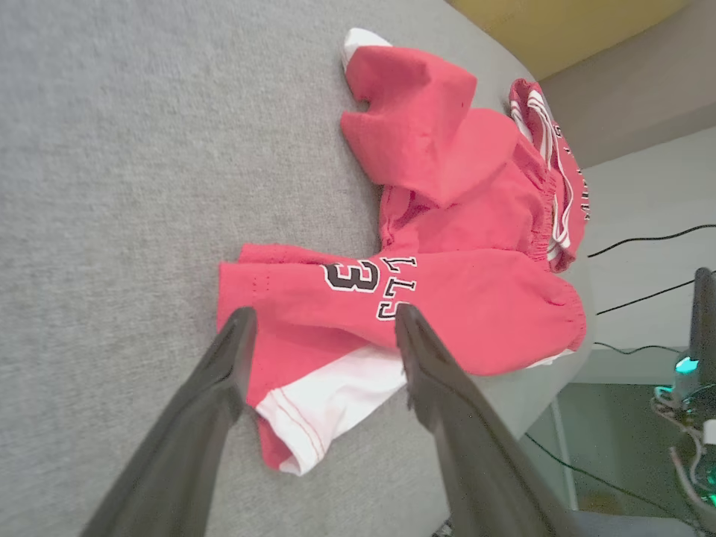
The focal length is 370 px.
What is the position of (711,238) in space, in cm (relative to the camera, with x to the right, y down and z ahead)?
(79.7, -6.8, 86.4)

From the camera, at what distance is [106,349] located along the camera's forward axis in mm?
115

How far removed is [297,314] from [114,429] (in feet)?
0.25

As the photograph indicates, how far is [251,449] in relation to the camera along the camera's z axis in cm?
14.8

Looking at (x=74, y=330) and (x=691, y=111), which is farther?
(x=691, y=111)

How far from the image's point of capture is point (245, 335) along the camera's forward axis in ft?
0.29

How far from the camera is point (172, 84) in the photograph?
14.9 cm

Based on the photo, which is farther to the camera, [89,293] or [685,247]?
[685,247]

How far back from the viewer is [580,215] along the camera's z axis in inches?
19.05

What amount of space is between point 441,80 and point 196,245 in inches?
5.74

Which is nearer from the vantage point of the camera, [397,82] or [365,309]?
[365,309]

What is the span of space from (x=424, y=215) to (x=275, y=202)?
0.09 metres

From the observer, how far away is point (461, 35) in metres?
0.41

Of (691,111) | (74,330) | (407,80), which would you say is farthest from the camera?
(691,111)

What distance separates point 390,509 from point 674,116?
2.979ft

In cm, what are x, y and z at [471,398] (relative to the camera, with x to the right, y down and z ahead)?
(2.2, 2.6, 7.3)

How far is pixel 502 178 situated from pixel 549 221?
77 mm

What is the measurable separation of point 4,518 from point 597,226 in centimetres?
120.9

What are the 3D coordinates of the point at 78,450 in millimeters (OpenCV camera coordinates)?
(-90, 59, 105)

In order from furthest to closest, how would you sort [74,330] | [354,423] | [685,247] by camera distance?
[685,247]
[354,423]
[74,330]

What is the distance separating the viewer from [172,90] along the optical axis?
14.8 cm

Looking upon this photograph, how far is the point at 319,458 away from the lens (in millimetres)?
141

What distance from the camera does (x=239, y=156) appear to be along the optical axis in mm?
164
